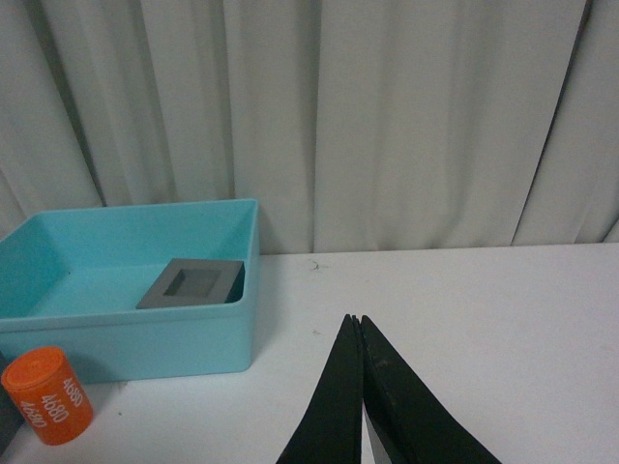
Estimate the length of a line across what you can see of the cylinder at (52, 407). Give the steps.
Actual size ≈ 9.1 cm
Endpoints: (25, 353), (70, 440)
Size in pixels = √((70 − 25)² + (440 − 353)²) = 98 px
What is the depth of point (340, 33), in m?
0.43
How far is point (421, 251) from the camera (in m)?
0.62
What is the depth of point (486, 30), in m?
0.45
